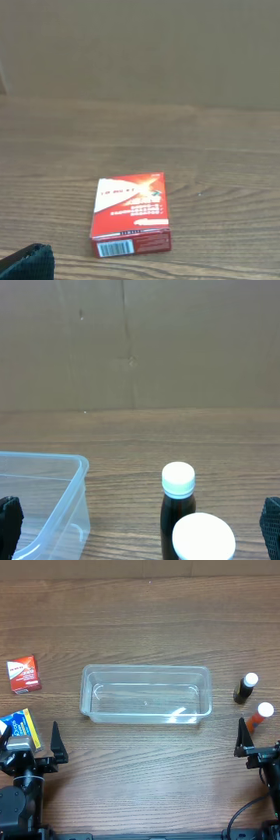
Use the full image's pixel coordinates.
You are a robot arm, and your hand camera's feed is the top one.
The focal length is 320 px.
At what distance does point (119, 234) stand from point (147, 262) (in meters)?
0.039

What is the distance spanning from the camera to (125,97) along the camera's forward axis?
644 millimetres

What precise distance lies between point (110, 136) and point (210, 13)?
0.854 ft

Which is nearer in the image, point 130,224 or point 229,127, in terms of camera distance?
point 130,224

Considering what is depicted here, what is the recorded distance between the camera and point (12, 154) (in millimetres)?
496

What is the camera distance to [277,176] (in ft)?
1.305

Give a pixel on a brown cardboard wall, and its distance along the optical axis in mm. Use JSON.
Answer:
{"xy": [205, 38], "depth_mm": 552}

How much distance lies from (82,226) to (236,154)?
0.232 meters

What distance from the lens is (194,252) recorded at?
0.304 meters

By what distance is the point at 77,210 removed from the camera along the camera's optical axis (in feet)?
1.227

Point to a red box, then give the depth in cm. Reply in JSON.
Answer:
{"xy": [132, 214], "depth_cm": 31.3}

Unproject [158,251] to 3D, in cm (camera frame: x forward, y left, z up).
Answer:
(30.9, -1.8, -10.7)

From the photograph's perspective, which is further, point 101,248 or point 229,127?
point 229,127

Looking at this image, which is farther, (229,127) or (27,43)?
(27,43)

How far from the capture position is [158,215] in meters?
0.307

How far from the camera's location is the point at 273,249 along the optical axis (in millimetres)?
296

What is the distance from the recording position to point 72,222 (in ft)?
1.176

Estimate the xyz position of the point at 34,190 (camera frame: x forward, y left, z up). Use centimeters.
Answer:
(41.5, 12.2, -6.1)

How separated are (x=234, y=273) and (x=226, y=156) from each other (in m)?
0.203
